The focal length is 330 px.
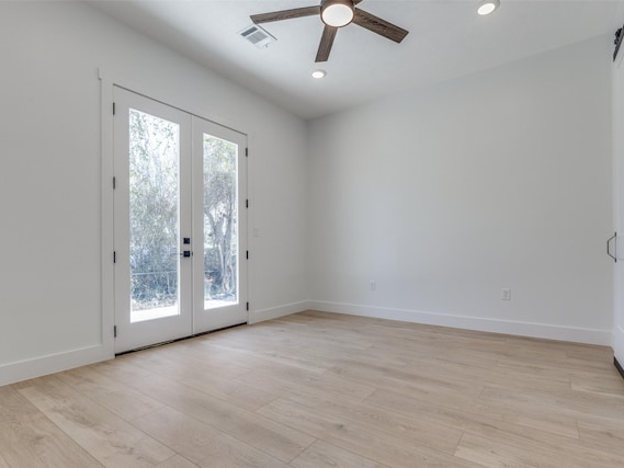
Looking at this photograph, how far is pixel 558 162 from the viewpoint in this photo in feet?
11.0

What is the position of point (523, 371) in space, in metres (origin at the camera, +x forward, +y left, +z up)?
(2.55, -1.68, -1.08)

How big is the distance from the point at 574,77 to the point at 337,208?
3.17 metres

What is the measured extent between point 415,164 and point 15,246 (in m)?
4.09

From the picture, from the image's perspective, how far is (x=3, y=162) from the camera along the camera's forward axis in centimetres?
250

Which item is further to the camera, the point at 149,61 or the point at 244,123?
the point at 244,123

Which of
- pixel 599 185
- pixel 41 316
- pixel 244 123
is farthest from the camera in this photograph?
pixel 244 123

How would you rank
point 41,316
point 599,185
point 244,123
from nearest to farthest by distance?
point 41,316 < point 599,185 < point 244,123

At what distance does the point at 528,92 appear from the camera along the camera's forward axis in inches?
139

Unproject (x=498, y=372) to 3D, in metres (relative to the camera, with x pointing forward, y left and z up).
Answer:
(2.54, -1.47, -1.08)

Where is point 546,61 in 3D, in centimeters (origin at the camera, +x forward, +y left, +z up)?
(343, -250, 183)

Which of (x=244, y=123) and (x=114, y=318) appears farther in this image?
(x=244, y=123)

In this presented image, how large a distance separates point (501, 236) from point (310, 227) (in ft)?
9.11

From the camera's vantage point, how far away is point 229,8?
9.44 feet

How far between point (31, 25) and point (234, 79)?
1.97 meters

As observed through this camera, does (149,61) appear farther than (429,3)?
Yes

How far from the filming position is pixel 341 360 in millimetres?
2896

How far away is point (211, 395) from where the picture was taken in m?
2.26

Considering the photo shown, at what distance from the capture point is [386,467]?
4.81 ft

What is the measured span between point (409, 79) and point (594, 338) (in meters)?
3.46

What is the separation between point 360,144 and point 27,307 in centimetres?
410

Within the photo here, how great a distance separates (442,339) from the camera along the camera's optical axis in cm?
348

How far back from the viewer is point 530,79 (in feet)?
11.6
